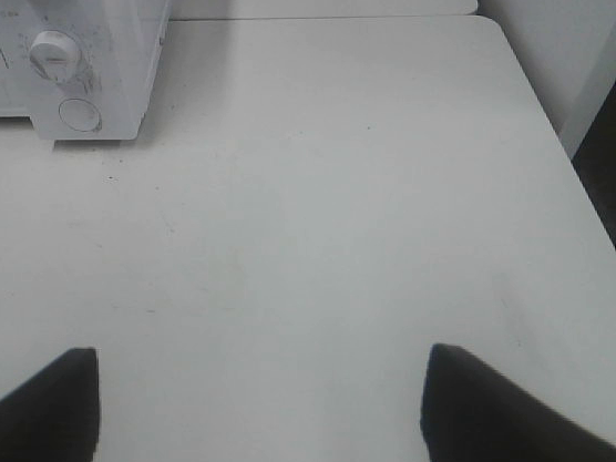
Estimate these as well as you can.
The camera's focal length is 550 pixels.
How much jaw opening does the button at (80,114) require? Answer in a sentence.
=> I'd estimate 3.6 cm.
